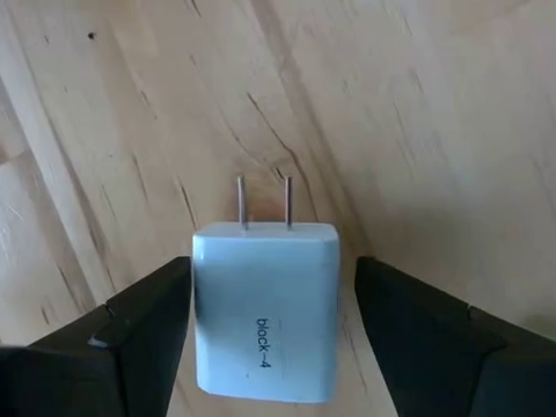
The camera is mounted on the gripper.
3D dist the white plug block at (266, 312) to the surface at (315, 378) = 22 millimeters.
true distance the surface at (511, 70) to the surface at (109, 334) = 120 millimeters.
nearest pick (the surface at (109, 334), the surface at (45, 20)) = The surface at (109, 334).
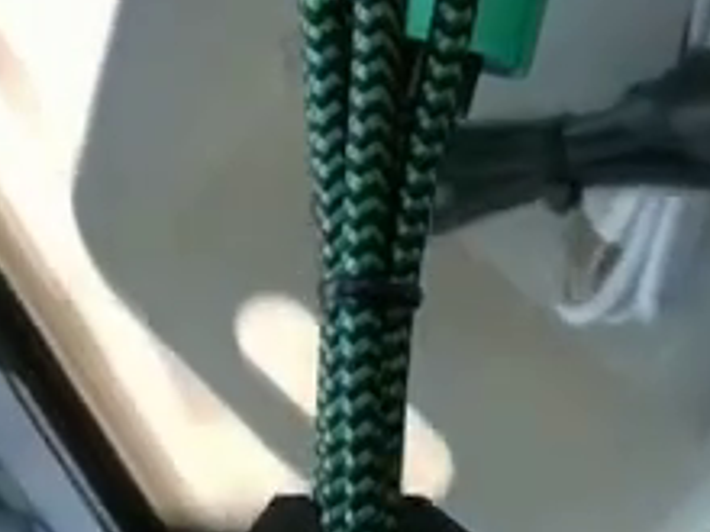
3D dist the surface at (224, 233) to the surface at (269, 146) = 21 millimeters.
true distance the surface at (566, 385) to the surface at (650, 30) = 78 millimeters.
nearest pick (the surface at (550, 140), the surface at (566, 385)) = The surface at (550, 140).
